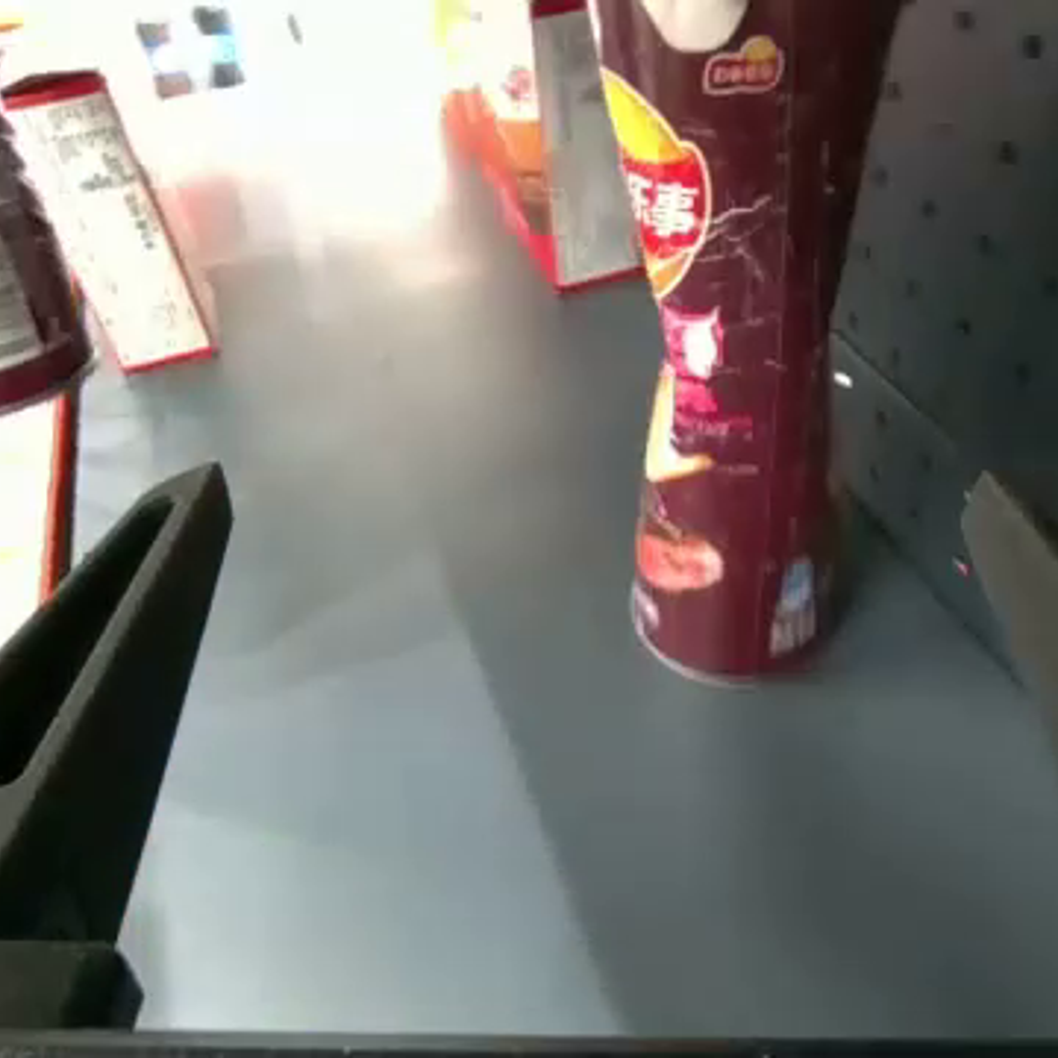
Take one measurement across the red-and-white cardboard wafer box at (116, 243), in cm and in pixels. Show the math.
True size ≈ 13.3 cm
Opposite edges: (44, 75), (169, 364)
Apparent size = √((169 - 44)² + (364 - 75)²) = 315 px
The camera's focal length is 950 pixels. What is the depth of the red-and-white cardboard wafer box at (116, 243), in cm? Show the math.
Depth = focal length × true size / apparent size = 950 × 13.3 / 315 = 40.1 cm
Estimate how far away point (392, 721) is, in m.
0.319
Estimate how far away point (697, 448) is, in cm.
24.1
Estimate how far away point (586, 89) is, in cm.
41.0
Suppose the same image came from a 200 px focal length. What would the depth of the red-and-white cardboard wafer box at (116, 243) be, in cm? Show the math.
Depth = focal length × true size / apparent size = 200 × 13.3 / 315 = 8.4 cm
